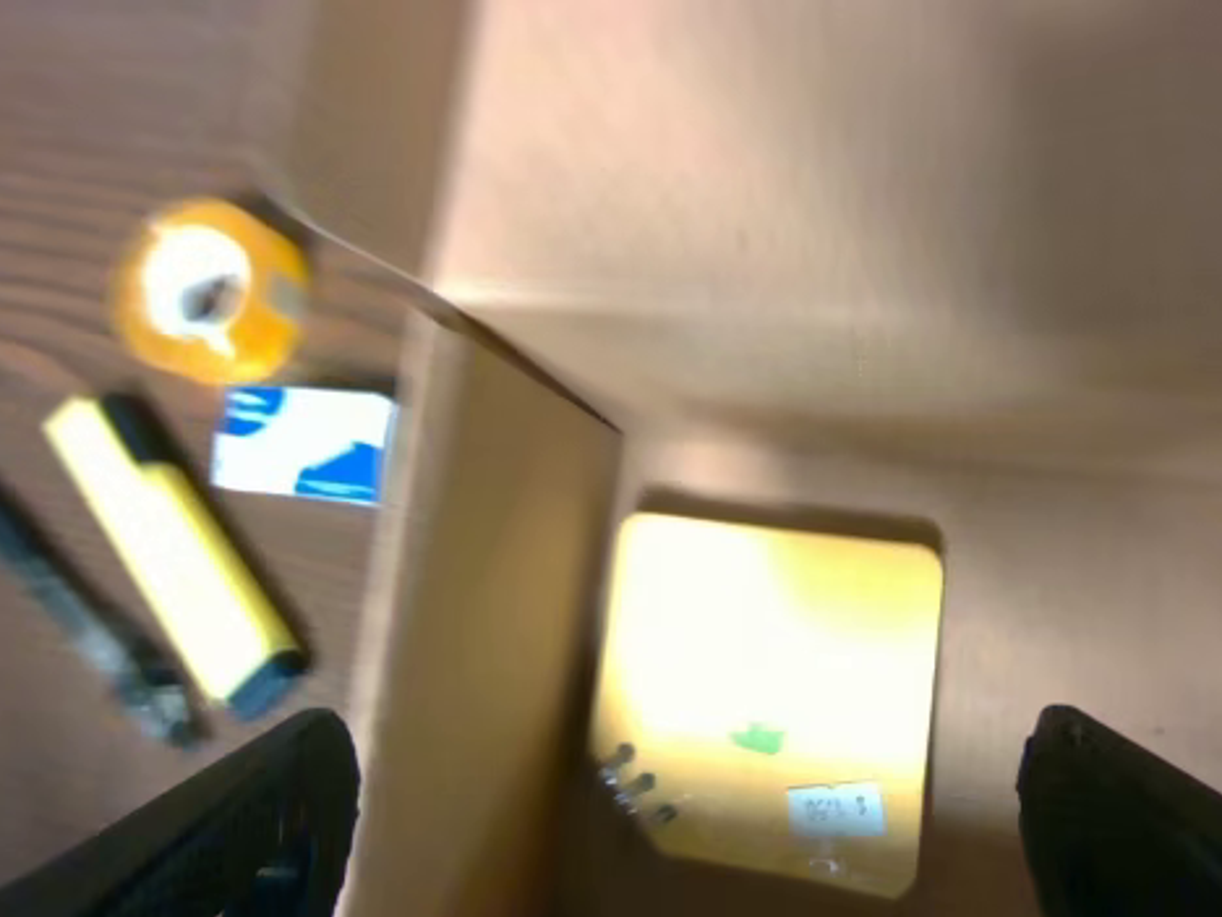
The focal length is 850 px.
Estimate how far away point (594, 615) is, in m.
0.221
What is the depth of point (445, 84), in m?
0.141
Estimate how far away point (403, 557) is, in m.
0.136
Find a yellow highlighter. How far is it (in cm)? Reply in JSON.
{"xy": [233, 641], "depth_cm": 23.8}
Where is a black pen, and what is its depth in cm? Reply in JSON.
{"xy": [105, 638], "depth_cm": 25.6}
